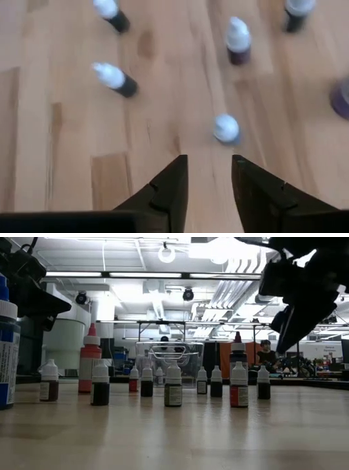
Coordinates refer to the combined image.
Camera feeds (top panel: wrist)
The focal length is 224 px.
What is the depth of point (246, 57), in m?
0.18
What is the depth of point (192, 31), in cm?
20.7
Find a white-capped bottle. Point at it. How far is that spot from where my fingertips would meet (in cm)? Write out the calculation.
Where the fingertips would meet: at (210, 163), depth ≈ 10.9 cm
White-capped bottle: at (226, 128), depth ≈ 14.3 cm
Ahead = object depth - fingertip depth = 14.3 - 10.9 = 3.4 cm
Right of the fingertips ≈ 1.4 cm
Down from the fingertips ≈ -1.7 cm
Straight-line distance = √(ahead² + right² + down²) = √(3.4² + 1.4² + (-1.7)²) = 4.1 cm
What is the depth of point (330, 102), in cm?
16.8
